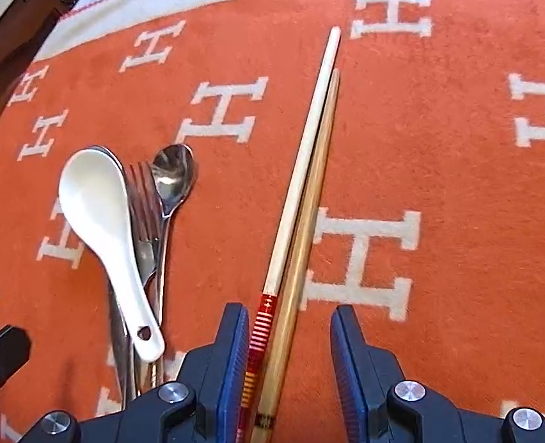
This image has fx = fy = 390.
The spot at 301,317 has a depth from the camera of 15.2cm.
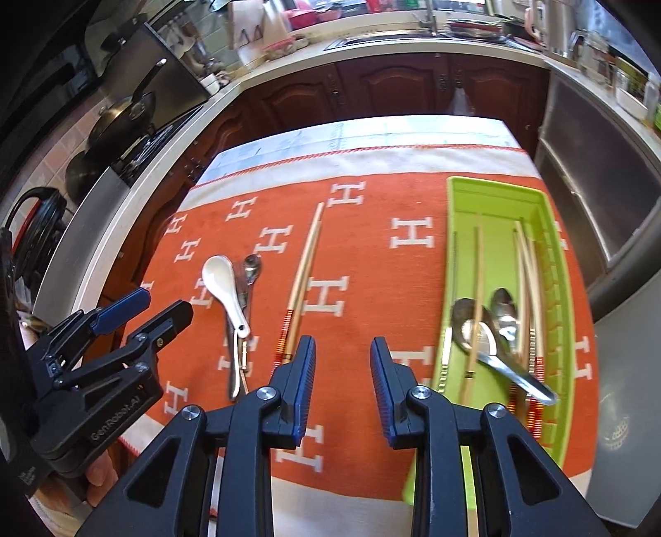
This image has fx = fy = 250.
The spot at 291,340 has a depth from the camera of 24.1cm.
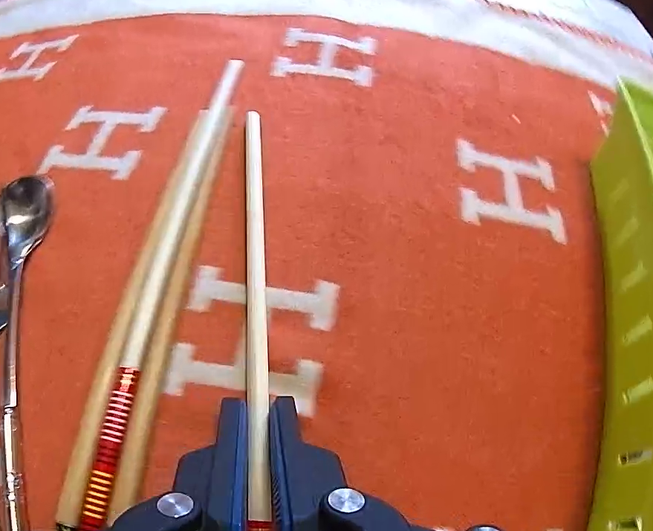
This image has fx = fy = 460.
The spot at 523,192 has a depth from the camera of 17.5cm.
